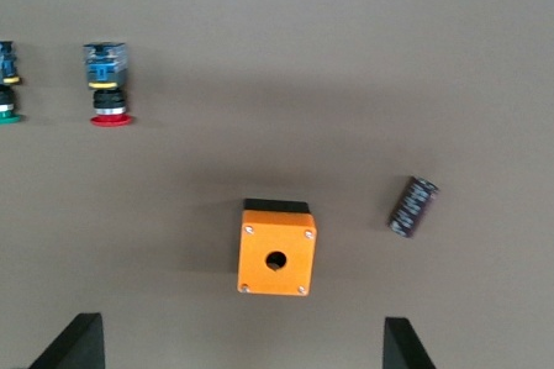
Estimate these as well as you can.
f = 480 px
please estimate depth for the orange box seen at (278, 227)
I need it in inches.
18.3in
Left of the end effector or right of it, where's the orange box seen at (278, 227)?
right
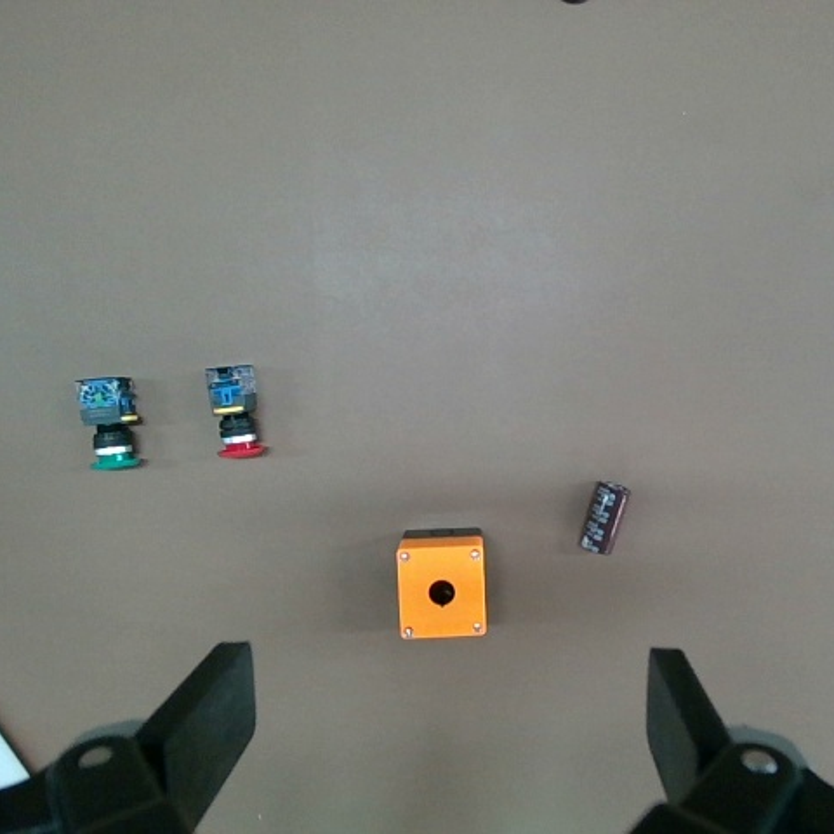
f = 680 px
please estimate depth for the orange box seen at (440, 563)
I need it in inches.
22.1in
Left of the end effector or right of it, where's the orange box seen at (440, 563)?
left
